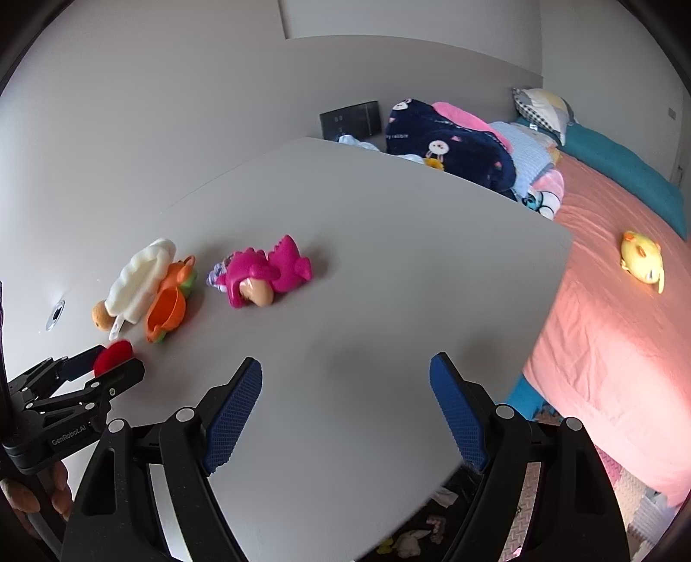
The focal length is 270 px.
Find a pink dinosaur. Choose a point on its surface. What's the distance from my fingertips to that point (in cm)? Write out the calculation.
Where the fingertips would meet: pixel (347, 364), depth ≈ 12.9 cm
Pink dinosaur: pixel (264, 277), depth ≈ 17.2 cm
Forward = object depth − fingertip depth = 17.2 − 12.9 = 4.3 cm
Right of the fingertips ≈ -5.6 cm
Down from the fingertips ≈ -4.6 cm
Total distance = √(forward² + right² + down²) = √(4.3² + (-5.6)² + (-4.6)²) = 8.4 cm
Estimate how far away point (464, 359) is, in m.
0.148
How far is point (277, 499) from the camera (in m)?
0.107
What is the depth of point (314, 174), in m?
0.333
